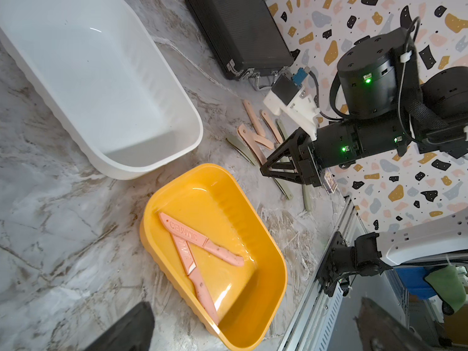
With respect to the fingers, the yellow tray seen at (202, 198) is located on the left.
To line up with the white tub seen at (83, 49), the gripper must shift left.
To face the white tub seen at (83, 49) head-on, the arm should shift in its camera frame up.
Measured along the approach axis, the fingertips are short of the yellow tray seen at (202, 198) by twenty-five centimetres.
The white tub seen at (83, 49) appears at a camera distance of thirty centimetres.
